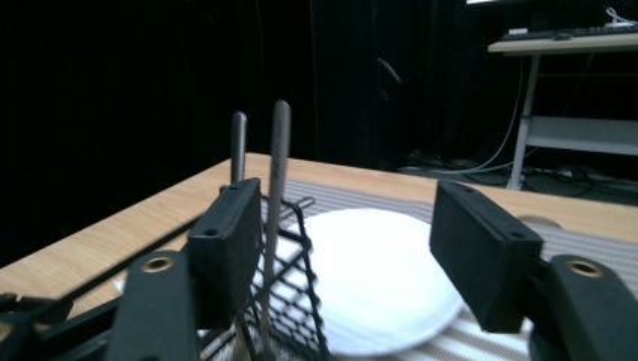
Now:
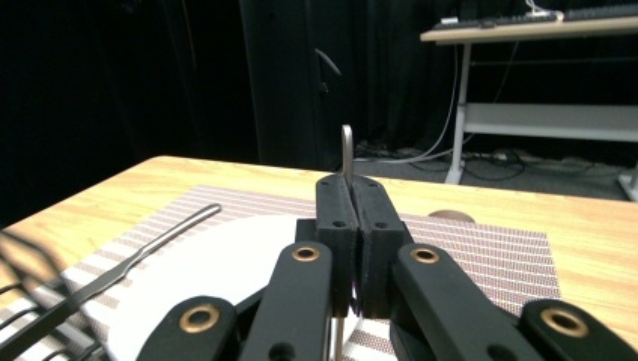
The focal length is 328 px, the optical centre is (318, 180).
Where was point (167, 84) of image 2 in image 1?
[238, 88]
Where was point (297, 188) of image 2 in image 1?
[380, 188]
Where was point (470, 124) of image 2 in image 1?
[534, 137]
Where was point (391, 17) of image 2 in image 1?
[455, 27]
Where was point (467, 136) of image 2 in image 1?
[529, 149]
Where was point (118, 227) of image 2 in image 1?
hidden
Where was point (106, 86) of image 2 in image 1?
[187, 88]
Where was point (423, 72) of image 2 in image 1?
[485, 83]
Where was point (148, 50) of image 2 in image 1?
[223, 56]
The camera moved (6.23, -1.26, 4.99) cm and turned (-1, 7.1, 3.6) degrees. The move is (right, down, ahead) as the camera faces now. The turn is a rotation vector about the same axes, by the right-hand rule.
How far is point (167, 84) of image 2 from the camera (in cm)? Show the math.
Match in image 1: (238, 88)
Lens distortion: small
Without the rotation = (238, 88) rotated by (1, -7.1, -3.6) degrees = (187, 85)
Disparity in x = 187 - 167 = 20 px
Pixels from centre = 187 - 318 = -131 px
Depth = (focal length * move right - pixels from centre * move ahead) / disparity = (328 * 6.23 - (-131) * 4.99) / 20 = (2043.44 - (-653.69)) / 20 = 2697.13 / 20 = 134.9 cm
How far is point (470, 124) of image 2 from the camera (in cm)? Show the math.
Match in image 1: (534, 137)
Lens distortion: small
Without the rotation = (534, 137) rotated by (1, -7.1, -3.6) degrees = (477, 123)
Disparity in x = 477 - 470 = 7 px, too small to triangulate
Estimated depth ≈ 155.9 cm
